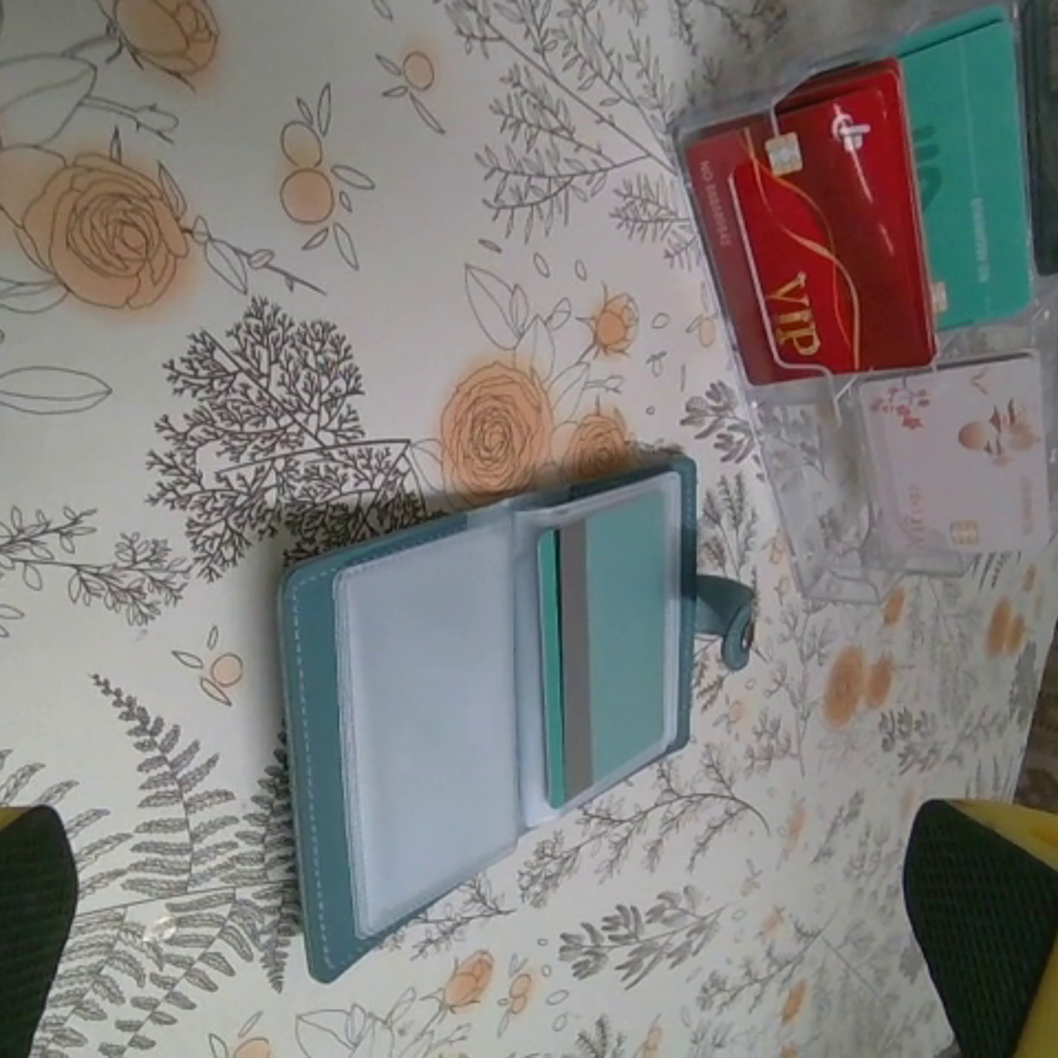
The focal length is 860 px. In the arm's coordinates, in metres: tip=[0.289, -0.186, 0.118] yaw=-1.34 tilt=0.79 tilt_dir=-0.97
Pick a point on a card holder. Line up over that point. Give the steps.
Card holder: pixel (419, 728)
Going straight down, the gripper lands at: (122, 637)
Gap right in the picture ≈ 0.066 m
Gap up in the picture ≈ -0.037 m
Picture right, in the arm's axes = (cos(yaw), sin(yaw)) = (cos(-1.34), sin(-1.34)) = (0.229, -0.973)
Picture up, in the arm's axes = (-sin(yaw), cos(yaw)) = (0.973, 0.229)
Move = gap right × picture right + gap up × picture up = 0.066 × (0.229, -0.973) + (-0.037) × (0.973, 0.229) = (-0.021, -0.073) m
New position = tip + move = (0.289, -0.186) + (-0.021, -0.073) = (0.268, -0.259) m
Length of the move = √((-0.021)² + (-0.073)²) = 0.076 m
Lined up before moving (within 0.02 m)? 0.076 ≥ 0.02, so no
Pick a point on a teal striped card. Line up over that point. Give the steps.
Teal striped card: pixel (618, 640)
Going straight down, the gripper lands at: (122, 637)
Gap right in the picture ≈ 0.140 m
Gap up in the picture ≈ -0.031 m
Picture right, in the arm's axes = (cos(yaw), sin(yaw)) = (cos(-1.34), sin(-1.34)) = (0.229, -0.973)
Picture up, in the arm's axes = (-sin(yaw), cos(yaw)) = (0.973, 0.229)
Move = gap right × picture right + gap up × picture up = 0.140 × (0.229, -0.973) + (-0.031) × (0.973, 0.229) = (0.002, -0.143) m
New position = tip + move = (0.289, -0.186) + (0.002, -0.143) = (0.291, -0.329) m
Length of the move = √(0.002² + (-0.143)²) = 0.143 m
Lined up before moving (within 0.02 m)? 0.143 ≥ 0.02, so no
